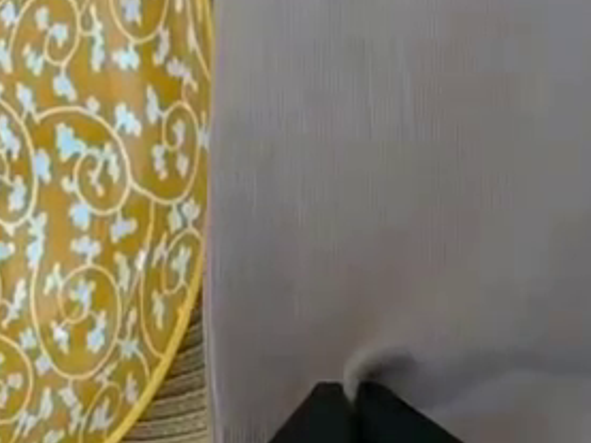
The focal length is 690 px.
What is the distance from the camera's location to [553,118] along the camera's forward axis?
132 mm

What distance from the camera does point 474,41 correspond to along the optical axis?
13.6 cm

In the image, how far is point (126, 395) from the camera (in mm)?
166

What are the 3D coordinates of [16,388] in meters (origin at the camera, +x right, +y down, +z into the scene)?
(-0.081, 0.048, 0.194)

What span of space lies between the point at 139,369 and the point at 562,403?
9.5cm

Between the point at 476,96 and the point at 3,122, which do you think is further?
the point at 3,122

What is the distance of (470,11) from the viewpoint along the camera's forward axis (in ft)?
0.45

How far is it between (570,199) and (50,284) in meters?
0.14

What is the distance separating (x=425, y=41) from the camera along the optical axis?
0.14 meters

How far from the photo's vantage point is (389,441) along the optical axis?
8.0 cm

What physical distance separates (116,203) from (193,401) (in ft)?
0.18

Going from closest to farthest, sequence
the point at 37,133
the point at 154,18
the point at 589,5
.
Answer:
the point at 589,5
the point at 154,18
the point at 37,133

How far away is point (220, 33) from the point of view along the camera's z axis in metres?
0.15

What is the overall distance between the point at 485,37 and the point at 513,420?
0.07 meters

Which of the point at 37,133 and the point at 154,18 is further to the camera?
the point at 37,133

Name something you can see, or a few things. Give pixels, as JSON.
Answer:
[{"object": "napkin", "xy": [365, 363]}]

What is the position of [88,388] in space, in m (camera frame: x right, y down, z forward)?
(-0.055, 0.044, 0.178)

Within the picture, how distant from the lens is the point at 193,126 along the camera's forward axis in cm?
16.1
